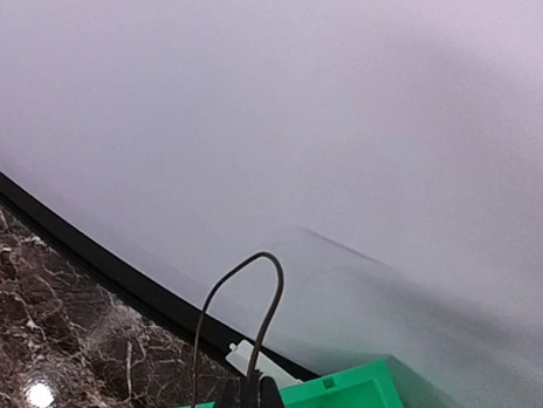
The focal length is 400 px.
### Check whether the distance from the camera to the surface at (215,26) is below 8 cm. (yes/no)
No

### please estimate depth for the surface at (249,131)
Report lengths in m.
0.175 m

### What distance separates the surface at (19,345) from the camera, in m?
0.268 m

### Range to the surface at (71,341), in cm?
27.9 cm

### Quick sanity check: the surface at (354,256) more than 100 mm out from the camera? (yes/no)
Yes

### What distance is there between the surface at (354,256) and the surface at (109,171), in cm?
17.6 cm

